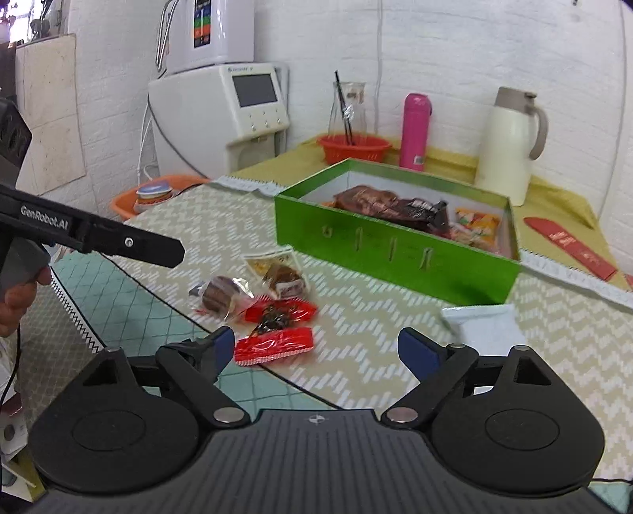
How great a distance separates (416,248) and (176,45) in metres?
0.944

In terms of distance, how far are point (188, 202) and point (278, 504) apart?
21.74 inches

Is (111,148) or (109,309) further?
(111,148)

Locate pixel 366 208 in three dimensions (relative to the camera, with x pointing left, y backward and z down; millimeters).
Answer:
(-62, -363, -62)

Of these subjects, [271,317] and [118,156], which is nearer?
[271,317]

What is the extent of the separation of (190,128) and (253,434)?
3.042ft

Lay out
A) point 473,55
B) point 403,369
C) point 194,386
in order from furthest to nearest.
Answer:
point 473,55
point 403,369
point 194,386

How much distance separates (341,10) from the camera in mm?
612

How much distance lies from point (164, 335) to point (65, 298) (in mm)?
183

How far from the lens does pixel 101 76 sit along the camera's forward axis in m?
0.666

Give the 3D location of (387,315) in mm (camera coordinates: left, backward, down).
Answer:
(-68, -277, 56)

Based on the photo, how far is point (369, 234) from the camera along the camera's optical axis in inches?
11.78

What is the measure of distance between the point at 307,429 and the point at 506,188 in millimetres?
668

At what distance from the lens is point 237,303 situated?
260mm

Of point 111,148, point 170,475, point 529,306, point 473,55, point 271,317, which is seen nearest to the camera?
point 170,475

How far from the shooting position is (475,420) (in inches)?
1.93

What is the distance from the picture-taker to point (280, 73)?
79.2 centimetres

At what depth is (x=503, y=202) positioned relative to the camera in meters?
0.385

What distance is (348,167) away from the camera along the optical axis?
49.8 centimetres

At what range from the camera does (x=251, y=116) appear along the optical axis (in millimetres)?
725

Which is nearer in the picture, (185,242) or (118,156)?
(185,242)

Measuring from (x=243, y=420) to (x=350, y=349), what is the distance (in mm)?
199

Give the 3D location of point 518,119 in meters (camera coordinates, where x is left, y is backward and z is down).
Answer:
(-0.422, -0.460, -0.288)
